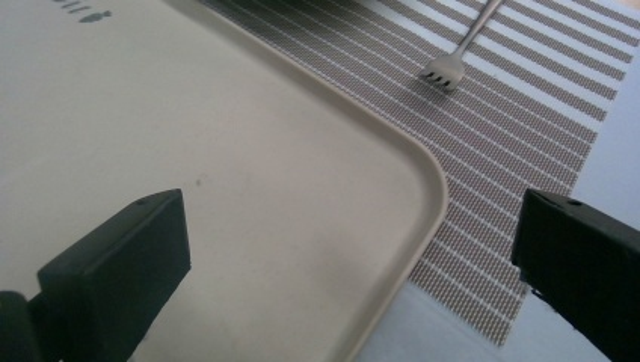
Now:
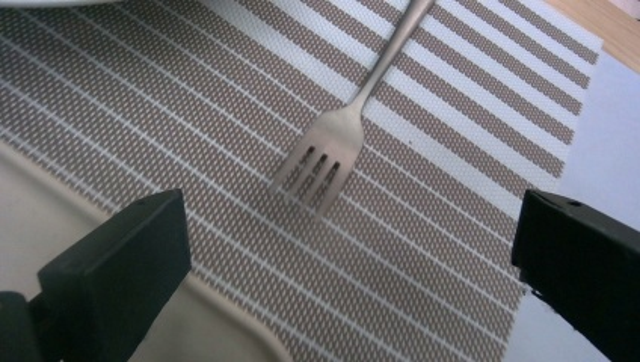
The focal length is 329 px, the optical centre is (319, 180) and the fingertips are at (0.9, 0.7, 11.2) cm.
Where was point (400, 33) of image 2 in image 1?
[483, 16]
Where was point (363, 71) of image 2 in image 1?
[460, 37]
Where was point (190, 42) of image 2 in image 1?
[357, 22]
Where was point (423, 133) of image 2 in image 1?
[503, 71]
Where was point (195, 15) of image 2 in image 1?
[357, 9]
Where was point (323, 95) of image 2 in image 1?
[436, 49]
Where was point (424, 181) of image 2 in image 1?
[506, 96]
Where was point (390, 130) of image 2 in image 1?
[480, 68]
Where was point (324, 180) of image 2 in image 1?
[440, 91]
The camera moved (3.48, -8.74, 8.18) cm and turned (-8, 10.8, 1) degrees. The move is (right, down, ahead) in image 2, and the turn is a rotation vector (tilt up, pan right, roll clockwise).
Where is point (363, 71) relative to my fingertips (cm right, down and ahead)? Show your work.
Match in image 1: (460, 37)
Lens distortion: small
With the camera's turn undone = (460, 37) rotated by (8, -10.8, -1) degrees = (396, -13)
Disparity in y = -13 - 71 = -84 px
Pixels from centre = -13 - 180 = -193 px
Depth = (focal length * move down - pixels from centre * move ahead) / disparity = (329 * (-8.74) - (-193) * 8.18) / (-84) = (-2875.46 - (-1578.74)) / (-84) = -1296.72 / (-84) = 15.4 cm
Right of the camera = (x - centre x) * depth / focal length = (363 - 319) * 15.4 / 329 = 2.1 cm
Down from the camera = (y - centre y) * depth / focal length = (71 - 180) * 15.4 / 329 = -5.1 cm
Offset = (right, down, depth) - fingertips = (2.1, -5.1, 15.4) - (0.9, 0.7, 11.2) = (1.2, -5.8, 4.2) cm
Between the fingers? no
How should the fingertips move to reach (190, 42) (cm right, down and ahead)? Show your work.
Match in image 1: (357, 22)
Lens distortion: small
With the camera's turn undone = (357, 22) rotated by (8, -10.8, -1) degrees = (292, -39)
Disparity in x = 292 - 190 = 102 px
Pixels from centre = 292 - 319 = -27 px
Depth = (focal length * move right - pixels from centre * move ahead) / disparity = (329 * 3.48 - (-27) * 8.18) / 102 = (1144.92 - (-220.86)) / 102 = 1365.78 / 102 = 13.4 cm
Right of the camera = (x - centre x) * depth / focal length = (190 - 319) * 13.4 / 329 = -5.3 cm
Down from the camera = (y - centre y) * depth / focal length = (42 - 180) * 13.4 / 329 = -5.6 cm
Offset = (right, down, depth) - fingertips = (-5.3, -5.6, 13.4) - (0.9, 0.7, 11.2) = (-6.2, -6.3, 2.2) cm
Between the fingers? no
